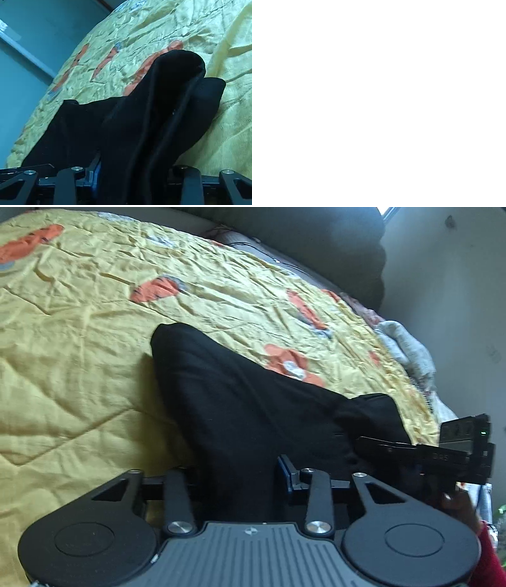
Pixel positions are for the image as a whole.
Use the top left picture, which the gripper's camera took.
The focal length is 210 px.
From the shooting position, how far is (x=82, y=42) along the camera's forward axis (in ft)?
2.763

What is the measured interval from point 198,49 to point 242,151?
0.125 m

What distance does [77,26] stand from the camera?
1379mm

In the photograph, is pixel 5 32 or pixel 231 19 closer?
pixel 231 19

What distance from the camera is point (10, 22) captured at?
1.065 meters

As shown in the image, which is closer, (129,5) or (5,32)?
(129,5)

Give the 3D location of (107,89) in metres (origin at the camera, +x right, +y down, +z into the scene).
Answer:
(-0.029, -0.020, 0.325)

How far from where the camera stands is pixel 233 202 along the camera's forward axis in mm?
60

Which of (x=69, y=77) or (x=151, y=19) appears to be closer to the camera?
(x=151, y=19)

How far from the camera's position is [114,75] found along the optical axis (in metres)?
0.339

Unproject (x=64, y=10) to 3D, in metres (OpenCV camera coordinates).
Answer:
(-0.420, -0.632, 1.333)

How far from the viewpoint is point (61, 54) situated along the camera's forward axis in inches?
49.24

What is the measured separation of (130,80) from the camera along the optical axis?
28.1 centimetres

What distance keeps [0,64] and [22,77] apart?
147 mm

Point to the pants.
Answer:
(151,123)

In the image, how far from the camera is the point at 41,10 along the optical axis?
1.218m

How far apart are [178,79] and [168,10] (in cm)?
26.7

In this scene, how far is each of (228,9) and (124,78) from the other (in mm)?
163
